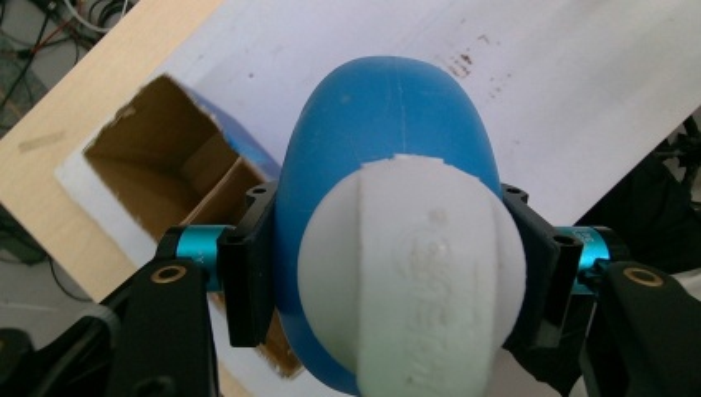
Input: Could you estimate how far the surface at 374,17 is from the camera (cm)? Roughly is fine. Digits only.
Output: 44
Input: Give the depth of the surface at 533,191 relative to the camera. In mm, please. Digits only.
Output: 442
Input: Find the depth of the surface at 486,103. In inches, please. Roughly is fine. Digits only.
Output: 17
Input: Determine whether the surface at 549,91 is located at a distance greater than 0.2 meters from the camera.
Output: yes
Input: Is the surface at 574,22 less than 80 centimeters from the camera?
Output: yes
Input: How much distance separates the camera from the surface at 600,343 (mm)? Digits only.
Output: 70
